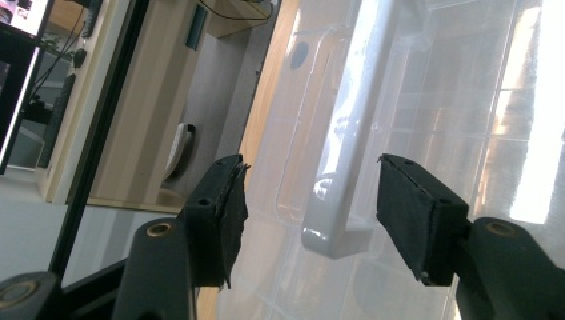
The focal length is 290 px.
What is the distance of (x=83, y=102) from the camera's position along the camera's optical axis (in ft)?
3.60

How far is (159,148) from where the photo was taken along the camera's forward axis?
1337 mm

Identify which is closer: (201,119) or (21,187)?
(21,187)

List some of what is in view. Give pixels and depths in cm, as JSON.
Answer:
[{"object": "white handle", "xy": [347, 146], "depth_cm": 9.9}]

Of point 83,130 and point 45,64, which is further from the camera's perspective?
point 45,64

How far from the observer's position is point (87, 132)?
111.5cm

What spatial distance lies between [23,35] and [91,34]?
299 mm

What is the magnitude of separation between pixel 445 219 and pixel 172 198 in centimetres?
172.1

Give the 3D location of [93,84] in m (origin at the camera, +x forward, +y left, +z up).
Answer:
(1.106, 0.726, 0.287)

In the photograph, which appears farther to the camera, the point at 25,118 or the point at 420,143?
the point at 25,118

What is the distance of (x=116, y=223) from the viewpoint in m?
1.23

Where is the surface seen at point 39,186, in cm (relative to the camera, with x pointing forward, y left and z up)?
(121.4, 103.0, -11.5)

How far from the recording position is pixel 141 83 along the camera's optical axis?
1250mm

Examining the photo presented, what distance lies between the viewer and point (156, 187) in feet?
4.43

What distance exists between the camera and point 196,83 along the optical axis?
200.8cm

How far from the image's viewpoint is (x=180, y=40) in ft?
4.37

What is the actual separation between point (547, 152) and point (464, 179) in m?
0.06

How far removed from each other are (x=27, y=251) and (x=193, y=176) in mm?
846
